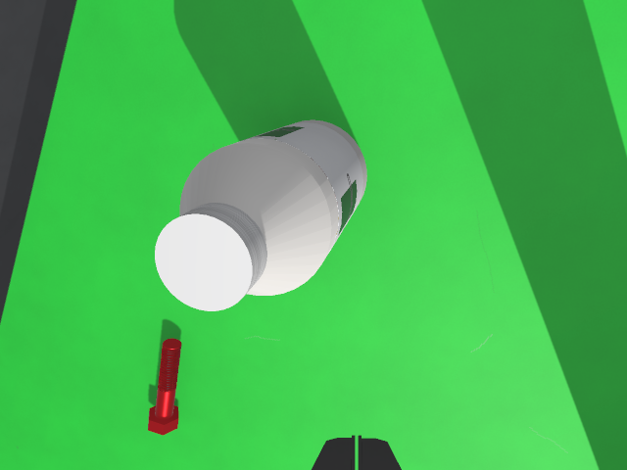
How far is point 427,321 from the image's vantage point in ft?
0.909

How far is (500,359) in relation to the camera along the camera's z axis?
10.77 inches

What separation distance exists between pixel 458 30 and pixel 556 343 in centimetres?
17.4

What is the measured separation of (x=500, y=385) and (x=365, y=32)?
0.209m

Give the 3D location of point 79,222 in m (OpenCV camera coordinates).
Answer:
(-0.146, -0.008, 0.313)

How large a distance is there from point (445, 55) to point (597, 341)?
17.3 cm

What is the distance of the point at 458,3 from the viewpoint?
0.735ft

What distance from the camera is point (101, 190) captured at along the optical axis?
0.302 meters

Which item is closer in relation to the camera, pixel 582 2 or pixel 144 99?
pixel 582 2

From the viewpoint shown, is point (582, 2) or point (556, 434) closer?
point (582, 2)

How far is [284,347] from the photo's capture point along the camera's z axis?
30.6 cm

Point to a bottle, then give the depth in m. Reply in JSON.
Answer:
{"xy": [261, 214], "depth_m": 0.153}

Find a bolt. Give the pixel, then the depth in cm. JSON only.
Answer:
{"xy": [167, 390], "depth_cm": 32.0}

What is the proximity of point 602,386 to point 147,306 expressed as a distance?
278mm

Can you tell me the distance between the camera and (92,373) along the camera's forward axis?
350mm

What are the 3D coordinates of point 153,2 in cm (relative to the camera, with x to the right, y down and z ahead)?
(-8.3, -12.2, 25.9)

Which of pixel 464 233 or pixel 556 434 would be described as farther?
pixel 556 434

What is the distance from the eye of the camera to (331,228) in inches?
6.82

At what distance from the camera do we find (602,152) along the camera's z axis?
8.98 inches
